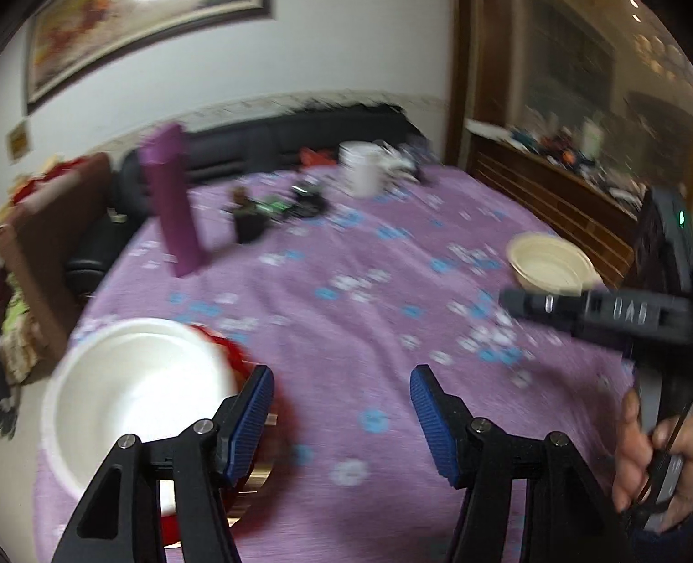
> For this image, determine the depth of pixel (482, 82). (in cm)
113.2 centimeters.
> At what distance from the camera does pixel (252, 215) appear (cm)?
42.4 centimeters.
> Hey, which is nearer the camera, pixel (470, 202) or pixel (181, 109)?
Pixel (470, 202).
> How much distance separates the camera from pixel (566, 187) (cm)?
79.8 centimeters.
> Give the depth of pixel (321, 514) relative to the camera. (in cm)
15.2 centimeters.
